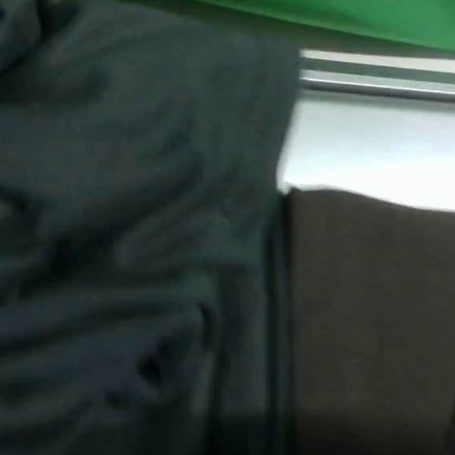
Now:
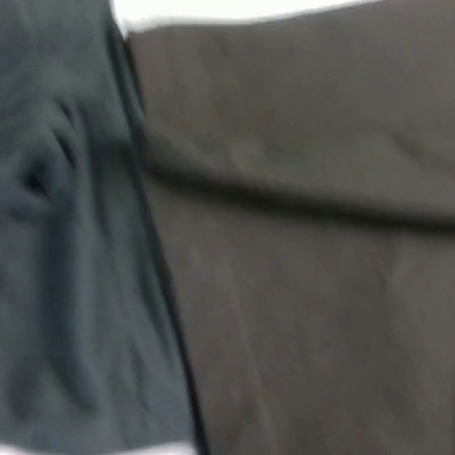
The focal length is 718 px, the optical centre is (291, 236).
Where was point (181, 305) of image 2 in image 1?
out of view
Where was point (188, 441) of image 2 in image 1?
out of view
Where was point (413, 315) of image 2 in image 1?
out of view
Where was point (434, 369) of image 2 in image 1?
out of view
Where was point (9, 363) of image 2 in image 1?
out of view
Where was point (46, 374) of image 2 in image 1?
out of view
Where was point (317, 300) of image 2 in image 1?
out of view
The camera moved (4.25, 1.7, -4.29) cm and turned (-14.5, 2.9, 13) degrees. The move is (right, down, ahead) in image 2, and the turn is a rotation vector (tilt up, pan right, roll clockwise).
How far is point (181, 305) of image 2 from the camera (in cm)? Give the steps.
Same point in image 1: out of view, so can't triangulate
Estimated depth ~ 25.9 cm
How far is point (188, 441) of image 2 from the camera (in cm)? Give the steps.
Same point in image 1: out of view, so can't triangulate
Estimated depth ~ 25.6 cm
